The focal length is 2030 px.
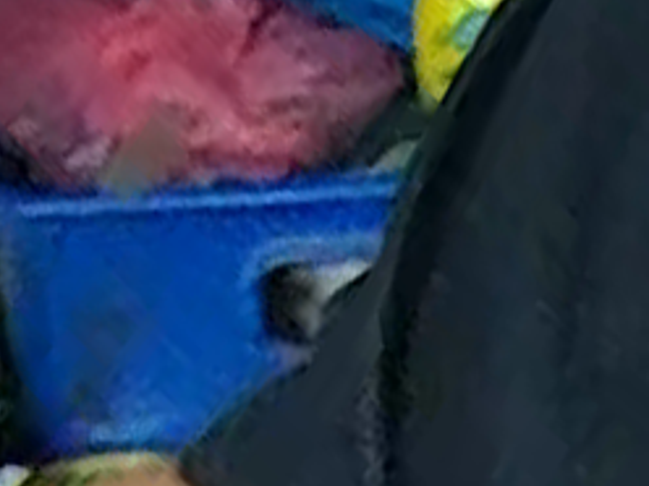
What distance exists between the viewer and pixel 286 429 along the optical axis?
35.4 centimetres

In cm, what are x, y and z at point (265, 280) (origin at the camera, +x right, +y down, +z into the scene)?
(-2.0, 1.3, 70.2)

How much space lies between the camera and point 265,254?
2.305 feet

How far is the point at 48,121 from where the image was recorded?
28.84 inches

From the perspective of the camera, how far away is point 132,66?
0.720 metres

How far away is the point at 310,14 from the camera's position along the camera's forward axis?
77.7 centimetres

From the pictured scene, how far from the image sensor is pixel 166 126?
2.318ft

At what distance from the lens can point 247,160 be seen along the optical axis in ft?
2.288

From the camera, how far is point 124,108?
715mm

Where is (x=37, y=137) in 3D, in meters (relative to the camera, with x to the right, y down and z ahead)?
(-0.103, -0.038, 0.730)

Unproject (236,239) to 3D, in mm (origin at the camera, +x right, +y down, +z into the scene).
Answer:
(-30, -1, 701)

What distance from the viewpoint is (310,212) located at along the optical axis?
0.710m

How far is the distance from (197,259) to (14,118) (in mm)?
92
